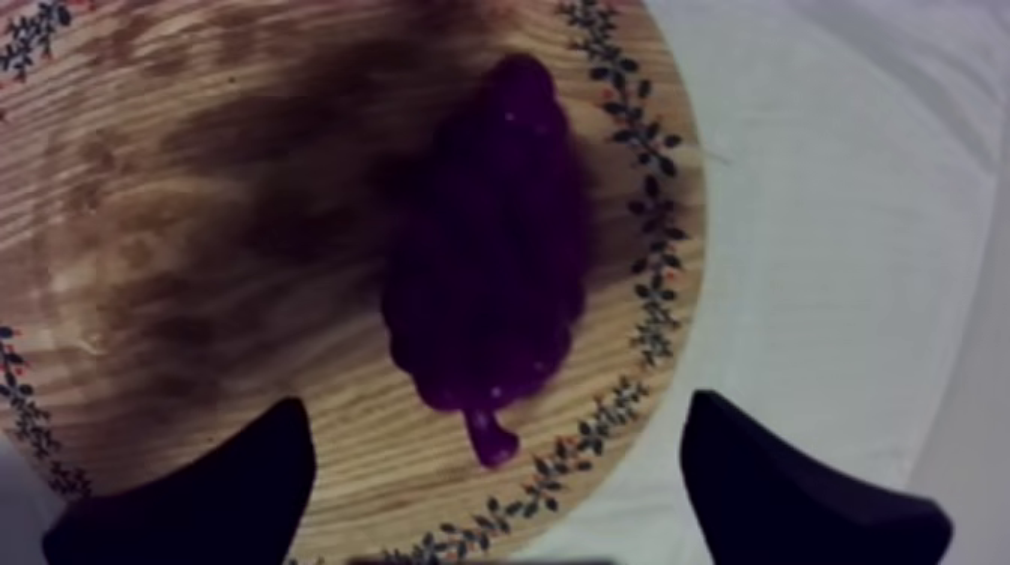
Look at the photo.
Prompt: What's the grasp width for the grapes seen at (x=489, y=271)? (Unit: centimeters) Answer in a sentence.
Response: The real width of the grapes seen at (x=489, y=271) is roughly 5.8 centimeters.

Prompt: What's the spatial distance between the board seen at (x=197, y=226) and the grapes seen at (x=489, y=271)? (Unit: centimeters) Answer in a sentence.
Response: The direct distance between the board seen at (x=197, y=226) and the grapes seen at (x=489, y=271) works out to 10.3 centimeters.

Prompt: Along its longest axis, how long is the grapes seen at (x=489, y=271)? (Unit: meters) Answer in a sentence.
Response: The physical length of the grapes seen at (x=489, y=271) comes to roughly 0.106 meters.

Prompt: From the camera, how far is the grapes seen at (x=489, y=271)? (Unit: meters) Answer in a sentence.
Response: Seen from the camera, the grapes seen at (x=489, y=271) lies at a depth of 0.165 meters.

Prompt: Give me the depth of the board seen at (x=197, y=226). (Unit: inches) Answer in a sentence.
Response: From the viewpoint of this photo, the board seen at (x=197, y=226) is 7.0 inches away.

